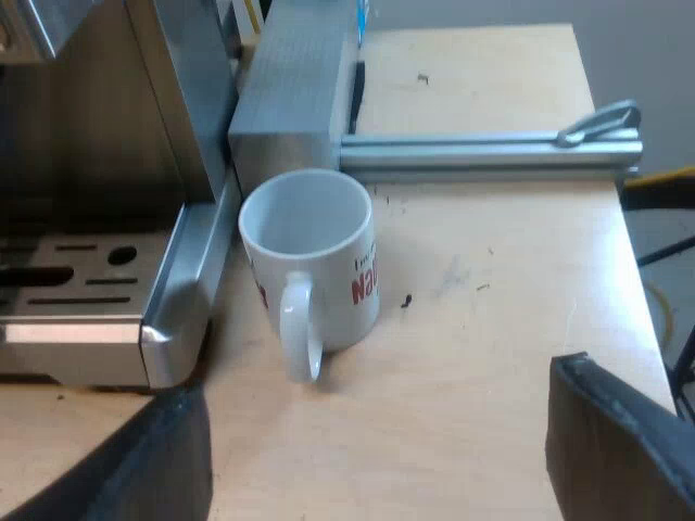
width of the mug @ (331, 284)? 7.7 centimeters
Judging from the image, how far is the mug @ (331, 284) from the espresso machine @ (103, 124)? 18.8 centimeters
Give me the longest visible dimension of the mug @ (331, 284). 11.9 centimeters
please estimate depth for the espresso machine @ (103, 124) 43.7 centimeters
